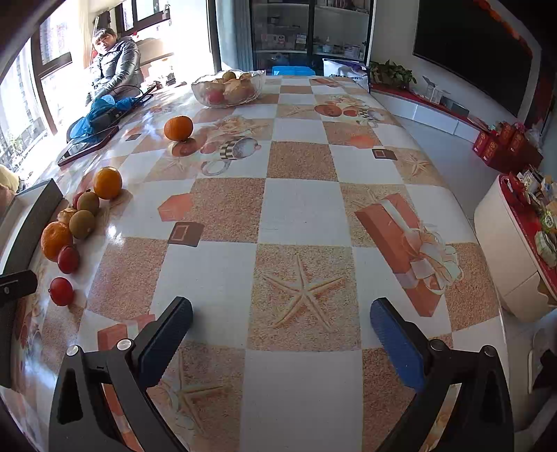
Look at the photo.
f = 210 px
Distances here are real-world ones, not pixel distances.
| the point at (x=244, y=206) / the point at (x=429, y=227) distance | 15 centimetres. |
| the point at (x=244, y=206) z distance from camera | 16 centimetres. |
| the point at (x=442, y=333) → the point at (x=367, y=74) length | 167 centimetres. |
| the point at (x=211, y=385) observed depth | 9 centimetres. |
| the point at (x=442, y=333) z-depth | 10 centimetres. |
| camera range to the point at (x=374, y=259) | 13 centimetres. |
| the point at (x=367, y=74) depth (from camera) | 111 centimetres. |
